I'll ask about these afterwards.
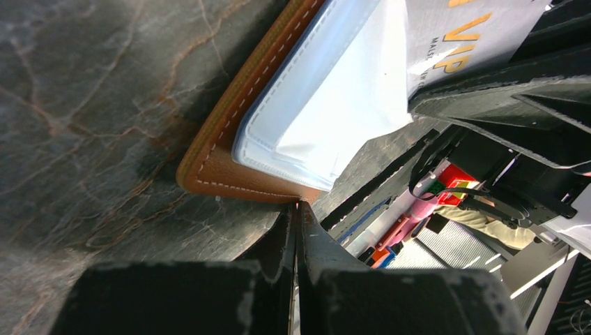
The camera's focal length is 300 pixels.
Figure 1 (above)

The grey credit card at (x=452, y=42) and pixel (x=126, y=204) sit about 10.6cm from each other.
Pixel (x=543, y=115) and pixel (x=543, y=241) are 109.8cm apart.
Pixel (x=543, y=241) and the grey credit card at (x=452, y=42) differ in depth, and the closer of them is the grey credit card at (x=452, y=42).
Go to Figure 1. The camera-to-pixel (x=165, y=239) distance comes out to 9.2cm.
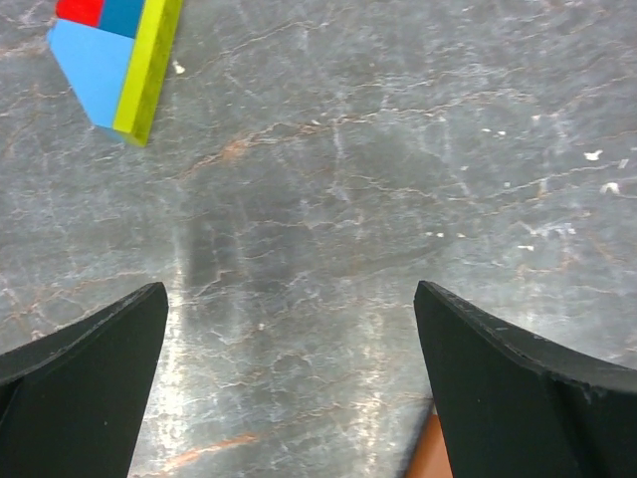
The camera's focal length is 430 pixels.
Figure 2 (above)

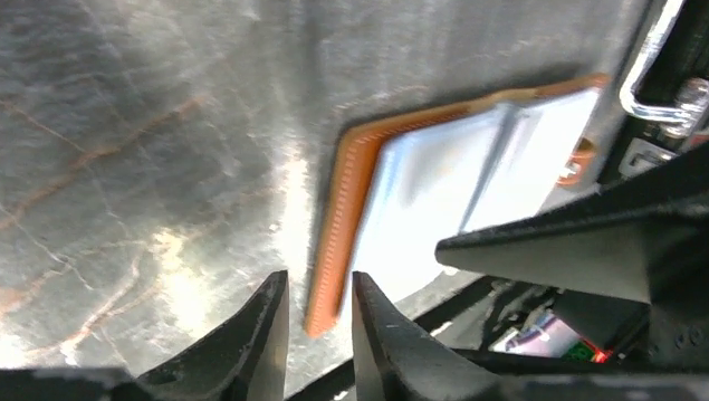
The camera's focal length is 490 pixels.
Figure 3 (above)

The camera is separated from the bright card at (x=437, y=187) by 19.5cm.
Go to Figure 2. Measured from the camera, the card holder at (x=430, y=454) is 25.3cm away.
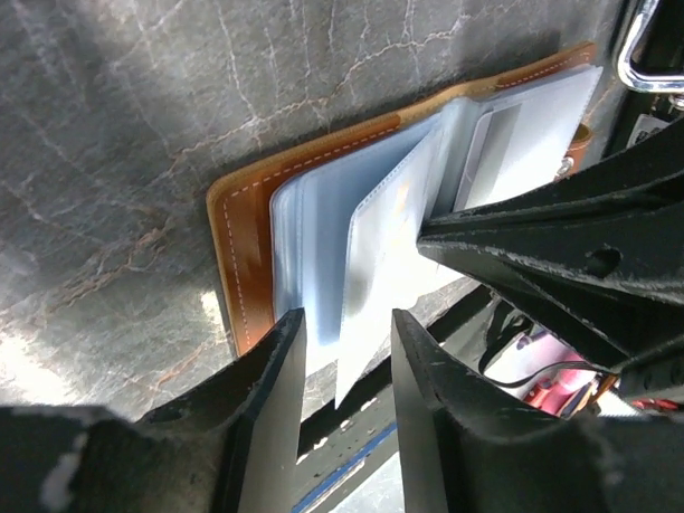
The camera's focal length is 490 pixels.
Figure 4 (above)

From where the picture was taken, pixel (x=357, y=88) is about 12.5cm away.
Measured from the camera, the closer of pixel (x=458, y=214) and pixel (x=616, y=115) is pixel (x=458, y=214).
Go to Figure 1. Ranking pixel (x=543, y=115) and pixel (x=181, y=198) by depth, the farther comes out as pixel (x=543, y=115).
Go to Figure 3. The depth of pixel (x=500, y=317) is 38.1cm.
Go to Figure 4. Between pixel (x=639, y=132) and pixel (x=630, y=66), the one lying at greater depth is pixel (x=639, y=132).
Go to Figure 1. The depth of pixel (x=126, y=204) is 7.1cm.
